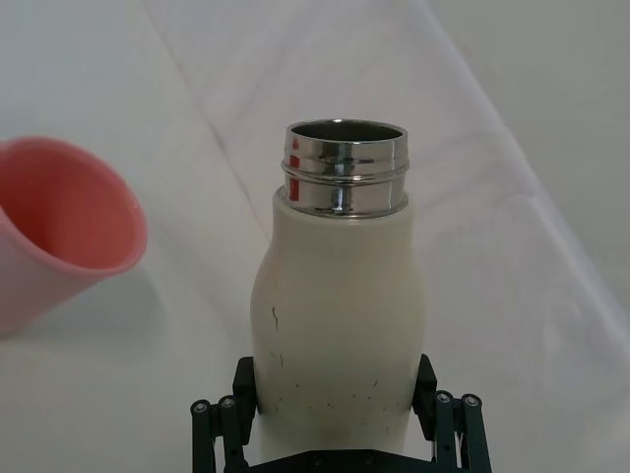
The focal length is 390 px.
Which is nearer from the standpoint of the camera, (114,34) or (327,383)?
(327,383)

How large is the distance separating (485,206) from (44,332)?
15.12 inches

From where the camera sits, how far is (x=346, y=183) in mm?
111

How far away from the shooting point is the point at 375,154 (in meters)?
0.110

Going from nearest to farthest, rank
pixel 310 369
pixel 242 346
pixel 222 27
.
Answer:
pixel 310 369
pixel 242 346
pixel 222 27

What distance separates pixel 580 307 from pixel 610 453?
14.4cm

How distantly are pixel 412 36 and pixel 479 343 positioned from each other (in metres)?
0.335

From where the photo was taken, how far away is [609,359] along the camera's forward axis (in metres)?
0.369

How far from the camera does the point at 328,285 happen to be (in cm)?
11.9

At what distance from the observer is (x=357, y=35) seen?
1.423 ft

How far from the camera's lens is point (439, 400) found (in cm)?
14.7

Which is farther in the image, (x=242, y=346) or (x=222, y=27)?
(x=222, y=27)

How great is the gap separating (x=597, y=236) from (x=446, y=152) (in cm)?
18.2

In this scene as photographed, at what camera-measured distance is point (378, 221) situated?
0.115 meters

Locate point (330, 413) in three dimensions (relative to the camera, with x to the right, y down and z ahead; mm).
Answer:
(4, 61, 138)

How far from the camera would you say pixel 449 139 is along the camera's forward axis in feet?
1.338

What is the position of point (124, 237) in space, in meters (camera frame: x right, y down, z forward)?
(-0.094, -0.002, 0.188)

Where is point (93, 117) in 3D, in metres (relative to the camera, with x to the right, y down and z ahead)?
(-0.196, -0.109, 0.334)

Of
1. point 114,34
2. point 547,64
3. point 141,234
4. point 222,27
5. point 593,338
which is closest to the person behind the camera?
point 141,234

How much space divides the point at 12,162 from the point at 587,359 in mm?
469

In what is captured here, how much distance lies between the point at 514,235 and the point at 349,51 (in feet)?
0.883

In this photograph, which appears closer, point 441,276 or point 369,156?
point 369,156

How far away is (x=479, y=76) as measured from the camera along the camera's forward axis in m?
0.411
